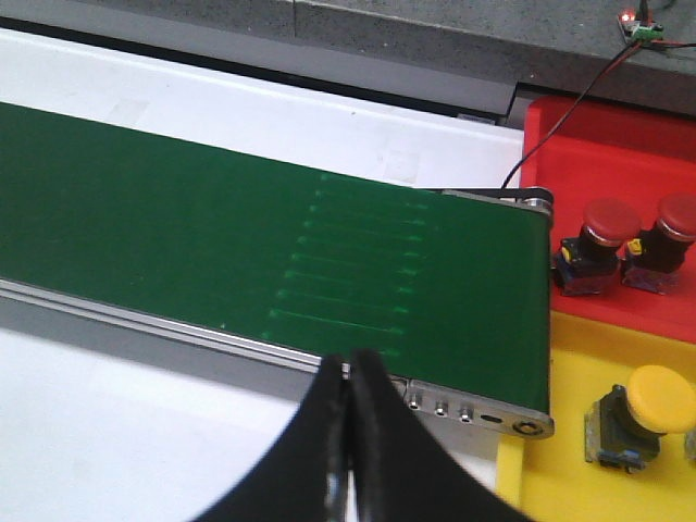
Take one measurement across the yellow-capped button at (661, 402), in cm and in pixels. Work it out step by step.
True size: about 3.6 cm
Edges: (661, 367), (661, 432)
Apparent size = 432 - 367 = 65 px
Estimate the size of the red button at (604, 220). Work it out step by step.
True size: about 3.7 cm
Edges: (584, 220), (639, 220)
Apparent size = 639 - 584 = 55 px
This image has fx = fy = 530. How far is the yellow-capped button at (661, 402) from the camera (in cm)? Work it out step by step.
Depth = focal length * true size / apparent size = 530 * 3.6 / 65 = 29.4 cm
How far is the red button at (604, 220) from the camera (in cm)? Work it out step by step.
Depth = focal length * true size / apparent size = 530 * 3.7 / 55 = 35.7 cm
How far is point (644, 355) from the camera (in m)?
0.375
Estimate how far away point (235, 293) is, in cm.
32.5
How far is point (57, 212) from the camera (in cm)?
35.9
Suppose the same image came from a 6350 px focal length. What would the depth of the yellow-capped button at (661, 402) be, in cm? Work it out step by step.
Depth = focal length * true size / apparent size = 6350 * 3.6 / 65 = 351.7 cm
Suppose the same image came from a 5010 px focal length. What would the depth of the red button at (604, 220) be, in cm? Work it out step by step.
Depth = focal length * true size / apparent size = 5010 * 3.7 / 55 = 337.0 cm
